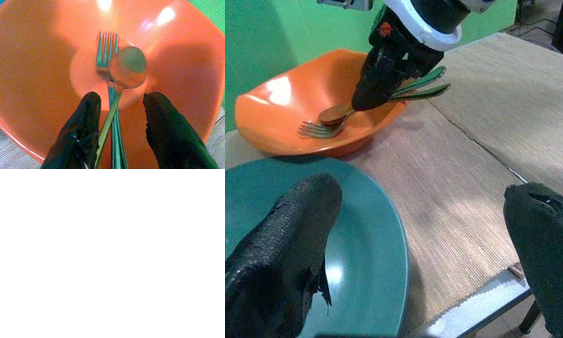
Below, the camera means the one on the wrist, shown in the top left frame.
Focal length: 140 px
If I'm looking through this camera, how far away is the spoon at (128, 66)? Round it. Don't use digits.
Fourteen centimetres.
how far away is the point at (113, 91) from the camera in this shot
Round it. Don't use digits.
Fourteen centimetres.
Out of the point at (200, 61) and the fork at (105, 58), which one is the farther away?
The fork at (105, 58).
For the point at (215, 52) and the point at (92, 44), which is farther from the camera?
The point at (92, 44).
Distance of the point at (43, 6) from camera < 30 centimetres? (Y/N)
Y.
